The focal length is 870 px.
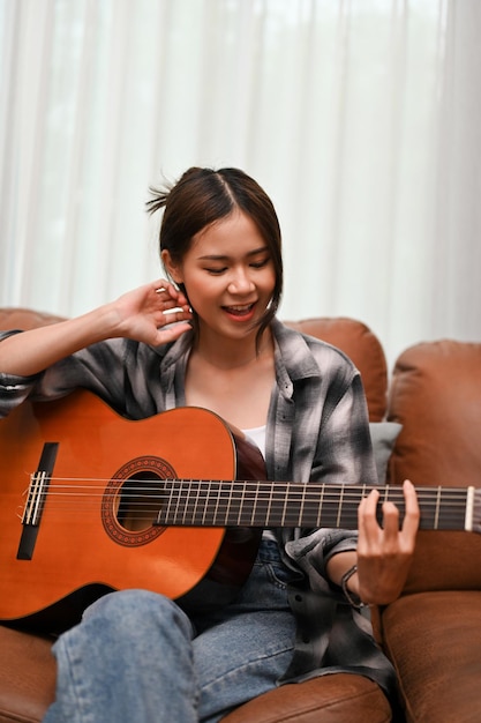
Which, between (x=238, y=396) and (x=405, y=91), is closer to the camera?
(x=238, y=396)

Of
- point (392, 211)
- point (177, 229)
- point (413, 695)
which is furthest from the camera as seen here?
point (392, 211)

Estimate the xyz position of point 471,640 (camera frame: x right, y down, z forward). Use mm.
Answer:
(399, 481, 1506)

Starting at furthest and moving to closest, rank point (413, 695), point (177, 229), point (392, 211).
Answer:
point (392, 211)
point (177, 229)
point (413, 695)

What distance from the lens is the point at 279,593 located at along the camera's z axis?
5.04 ft

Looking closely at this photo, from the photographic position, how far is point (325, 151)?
2514 mm

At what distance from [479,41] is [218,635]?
6.08 feet

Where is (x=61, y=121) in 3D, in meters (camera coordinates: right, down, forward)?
(-0.54, -0.72, 2.61)

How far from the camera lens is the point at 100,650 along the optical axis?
1.22 m

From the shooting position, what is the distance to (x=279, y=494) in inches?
53.5

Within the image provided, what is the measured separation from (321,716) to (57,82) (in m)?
2.02

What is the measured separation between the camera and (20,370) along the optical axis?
65.1 inches

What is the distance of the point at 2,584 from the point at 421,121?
1.72 metres

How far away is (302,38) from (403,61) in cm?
30

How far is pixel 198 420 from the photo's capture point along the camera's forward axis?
1.53 metres

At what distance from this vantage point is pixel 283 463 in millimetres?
1618

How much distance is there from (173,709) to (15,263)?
5.66 ft

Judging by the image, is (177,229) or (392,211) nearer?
(177,229)

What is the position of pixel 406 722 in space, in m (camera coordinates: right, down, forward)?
(0.27, 0.58, 1.40)

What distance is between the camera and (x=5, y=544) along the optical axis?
5.19 ft

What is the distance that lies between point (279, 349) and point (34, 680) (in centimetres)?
76

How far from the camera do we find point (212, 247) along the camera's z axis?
1.62 metres

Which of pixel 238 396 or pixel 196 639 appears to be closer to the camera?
pixel 196 639
